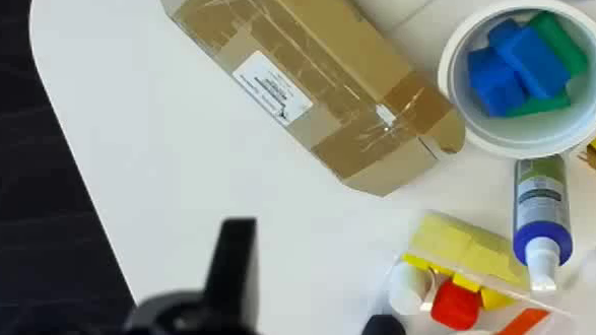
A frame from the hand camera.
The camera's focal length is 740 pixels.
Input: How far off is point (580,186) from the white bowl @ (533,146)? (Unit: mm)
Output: ~110 millimetres
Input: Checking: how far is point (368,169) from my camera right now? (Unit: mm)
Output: ~734 millimetres
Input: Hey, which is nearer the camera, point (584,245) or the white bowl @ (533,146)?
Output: The white bowl @ (533,146)
